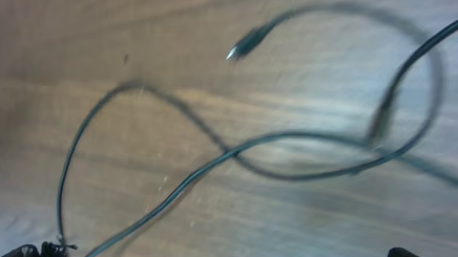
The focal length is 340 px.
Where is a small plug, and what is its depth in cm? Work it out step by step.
Pixel: (253, 39)
Endpoints: (229, 59), (265, 28)
Span in the image = sqrt((265 - 229)^2 + (59 - 28)^2) = 48 px
Physical span ≈ 3.9 cm
Distance from the camera = focal length * physical span / span in the image = 340 * 3.9 / 48 = 27.6 cm
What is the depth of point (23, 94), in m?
0.399
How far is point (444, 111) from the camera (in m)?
0.229
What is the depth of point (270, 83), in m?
0.278
